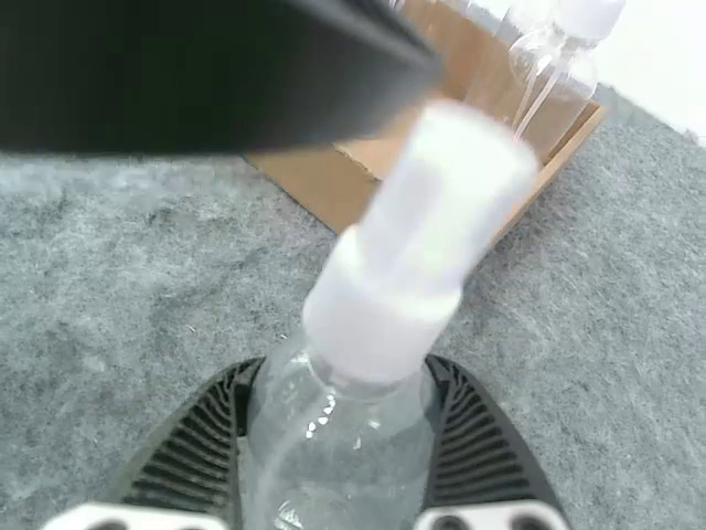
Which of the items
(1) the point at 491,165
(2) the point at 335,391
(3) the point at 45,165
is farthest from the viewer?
(3) the point at 45,165

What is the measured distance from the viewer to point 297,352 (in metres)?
0.112

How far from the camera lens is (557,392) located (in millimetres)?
211

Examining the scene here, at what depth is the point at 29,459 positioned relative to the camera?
15.8 cm

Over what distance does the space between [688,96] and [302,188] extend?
369 mm

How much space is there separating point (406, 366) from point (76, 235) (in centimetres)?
16.4

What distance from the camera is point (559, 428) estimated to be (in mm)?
202

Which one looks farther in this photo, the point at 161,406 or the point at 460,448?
the point at 161,406

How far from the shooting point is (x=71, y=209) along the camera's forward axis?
0.689ft

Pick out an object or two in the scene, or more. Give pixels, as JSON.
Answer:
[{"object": "clear bottle", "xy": [332, 443]}]

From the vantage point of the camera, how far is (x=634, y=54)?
0.427m

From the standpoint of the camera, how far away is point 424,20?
344mm

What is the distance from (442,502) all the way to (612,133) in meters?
0.341

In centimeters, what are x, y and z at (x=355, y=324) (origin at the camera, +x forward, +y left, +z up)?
(9.5, 0.1, -1.1)

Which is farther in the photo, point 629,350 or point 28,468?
point 629,350

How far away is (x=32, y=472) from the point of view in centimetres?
15.6

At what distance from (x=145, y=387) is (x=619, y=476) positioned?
184mm

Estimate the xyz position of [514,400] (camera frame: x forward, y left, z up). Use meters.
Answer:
(0.204, -0.062, -0.055)
